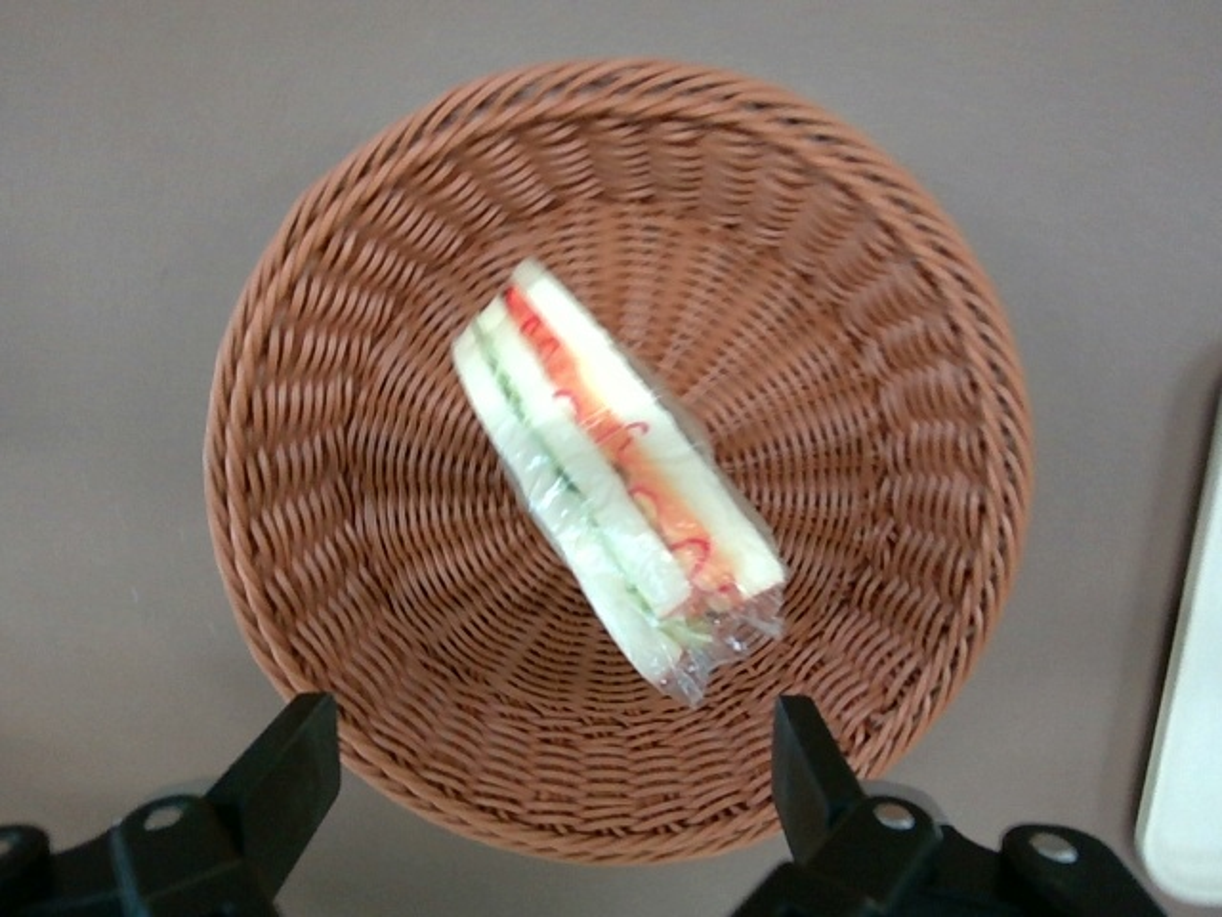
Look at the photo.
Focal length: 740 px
Which object lies further away from the lens, the sandwich or the basket?
basket
Give me the width of the sandwich, please. Use cm. Number only.
5.4
I'd like to know the width of the basket. Use cm. Number only.
28.8
